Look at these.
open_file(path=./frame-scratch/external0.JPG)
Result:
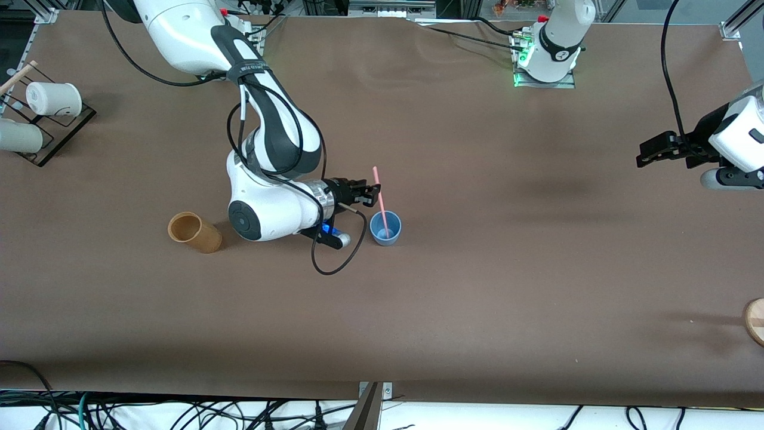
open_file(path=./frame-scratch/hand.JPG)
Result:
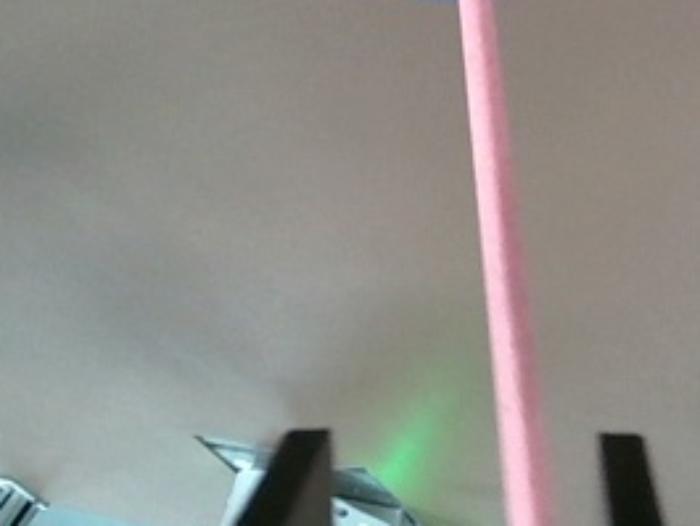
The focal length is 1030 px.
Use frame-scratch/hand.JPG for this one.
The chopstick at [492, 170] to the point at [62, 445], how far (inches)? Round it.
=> Roughly 42 in in a straight line.
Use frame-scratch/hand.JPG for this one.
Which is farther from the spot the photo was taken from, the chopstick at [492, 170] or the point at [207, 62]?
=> Farther: the point at [207, 62]
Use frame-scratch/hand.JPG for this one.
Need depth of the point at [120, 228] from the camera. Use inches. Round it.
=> Approximately 26 in.
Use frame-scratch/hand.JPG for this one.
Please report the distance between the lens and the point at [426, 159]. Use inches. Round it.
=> Approximately 18 in.
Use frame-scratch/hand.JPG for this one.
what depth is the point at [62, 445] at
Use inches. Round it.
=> Roughly 46 in from the viewpoint.
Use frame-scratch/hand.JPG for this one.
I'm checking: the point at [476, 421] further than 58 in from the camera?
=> nope
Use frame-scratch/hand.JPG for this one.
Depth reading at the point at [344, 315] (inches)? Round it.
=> About 24 in from the camera.
